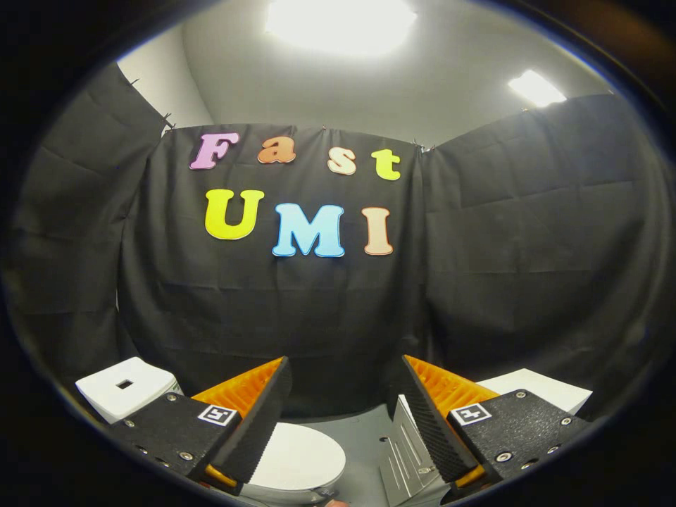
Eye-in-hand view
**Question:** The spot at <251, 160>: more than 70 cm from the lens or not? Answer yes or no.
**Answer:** Yes.

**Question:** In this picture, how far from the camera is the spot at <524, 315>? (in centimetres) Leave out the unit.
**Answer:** 62.5

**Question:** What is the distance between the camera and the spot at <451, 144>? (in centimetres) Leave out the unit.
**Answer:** 113.5

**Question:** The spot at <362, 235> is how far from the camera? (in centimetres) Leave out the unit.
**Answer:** 122.7

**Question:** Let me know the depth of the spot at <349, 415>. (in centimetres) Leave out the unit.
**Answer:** 106.6

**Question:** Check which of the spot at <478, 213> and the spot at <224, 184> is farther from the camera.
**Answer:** spot at <224, 184>

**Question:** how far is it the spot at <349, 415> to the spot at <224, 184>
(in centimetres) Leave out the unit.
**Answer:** 170.7

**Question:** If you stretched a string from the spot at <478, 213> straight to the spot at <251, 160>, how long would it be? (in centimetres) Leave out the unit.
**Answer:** 126.0

